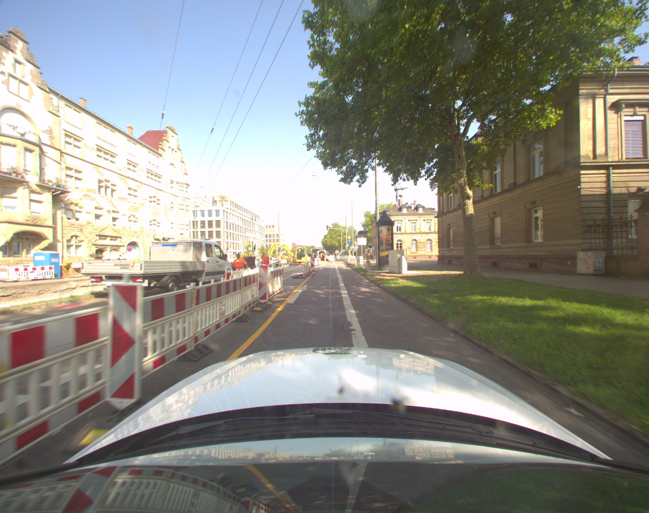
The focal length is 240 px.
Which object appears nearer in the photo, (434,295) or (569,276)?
(434,295)

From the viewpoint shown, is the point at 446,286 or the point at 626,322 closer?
the point at 626,322

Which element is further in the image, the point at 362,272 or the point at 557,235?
the point at 362,272

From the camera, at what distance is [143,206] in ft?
119

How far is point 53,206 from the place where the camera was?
950 inches

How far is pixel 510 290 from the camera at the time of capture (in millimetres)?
7839

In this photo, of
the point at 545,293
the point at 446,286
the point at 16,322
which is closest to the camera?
the point at 16,322

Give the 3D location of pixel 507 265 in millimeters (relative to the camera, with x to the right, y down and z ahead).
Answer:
(12400, 730, 16848)

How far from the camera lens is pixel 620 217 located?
10.5m

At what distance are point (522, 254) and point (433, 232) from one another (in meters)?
40.8

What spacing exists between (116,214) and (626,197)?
4707 cm

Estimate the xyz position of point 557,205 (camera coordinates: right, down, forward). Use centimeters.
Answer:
(1239, -266, 1318)

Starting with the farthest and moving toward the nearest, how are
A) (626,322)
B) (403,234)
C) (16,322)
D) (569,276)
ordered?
(403,234), (569,276), (16,322), (626,322)

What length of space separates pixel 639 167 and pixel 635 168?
20cm

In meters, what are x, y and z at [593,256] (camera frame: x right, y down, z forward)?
(12.01, 0.05, 11.03)

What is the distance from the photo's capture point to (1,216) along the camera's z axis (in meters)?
20.2

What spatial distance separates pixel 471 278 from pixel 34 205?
116 ft

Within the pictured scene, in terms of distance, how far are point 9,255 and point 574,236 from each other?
41.2 meters

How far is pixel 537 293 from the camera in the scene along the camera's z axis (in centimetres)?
740

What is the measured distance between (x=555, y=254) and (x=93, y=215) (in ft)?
142

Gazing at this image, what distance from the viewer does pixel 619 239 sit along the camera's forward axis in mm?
11915

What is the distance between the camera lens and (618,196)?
11.9 m

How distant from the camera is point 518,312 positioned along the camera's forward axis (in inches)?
211
